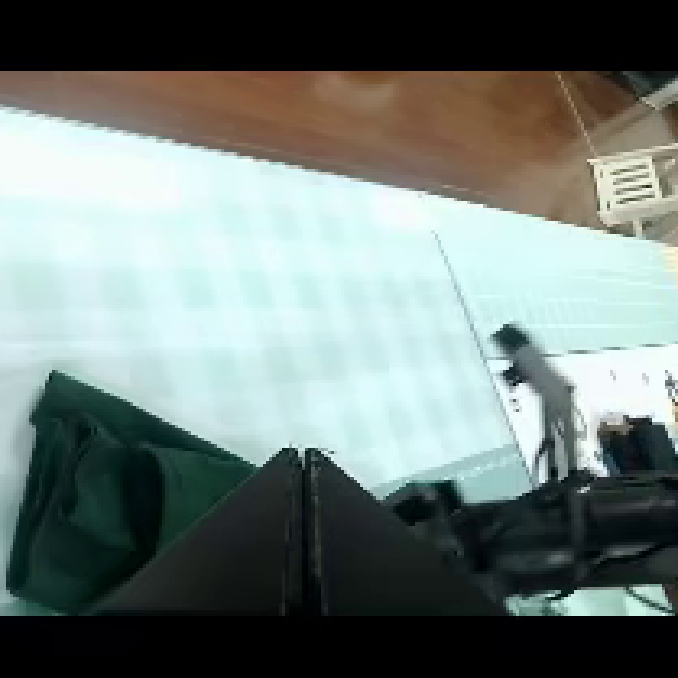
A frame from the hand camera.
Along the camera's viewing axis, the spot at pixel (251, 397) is 0.691 metres out.
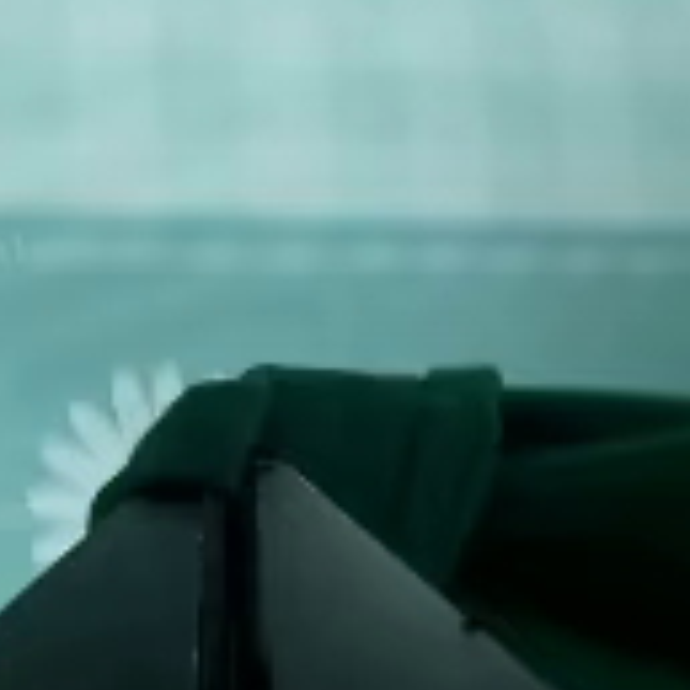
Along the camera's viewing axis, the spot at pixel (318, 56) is 0.585 metres out.
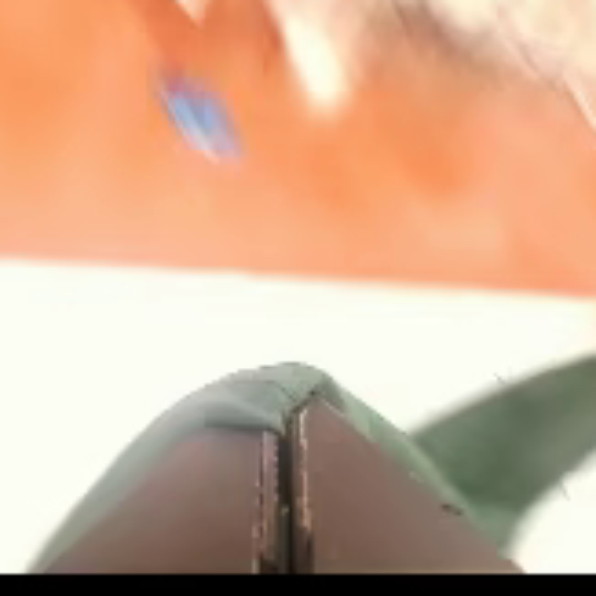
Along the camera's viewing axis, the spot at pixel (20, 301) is 0.759 metres out.
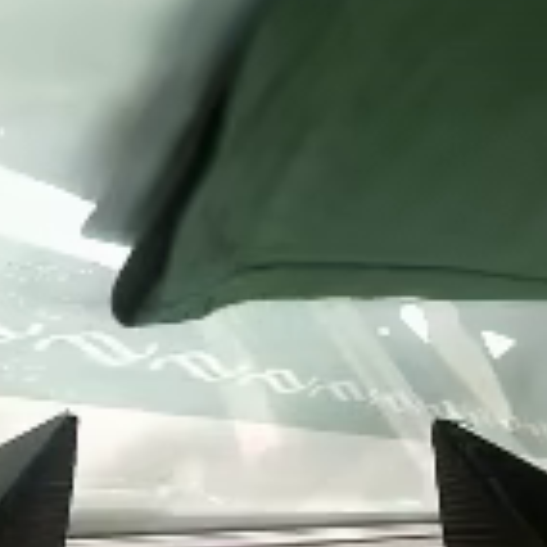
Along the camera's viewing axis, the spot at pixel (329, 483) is 0.355 metres out.
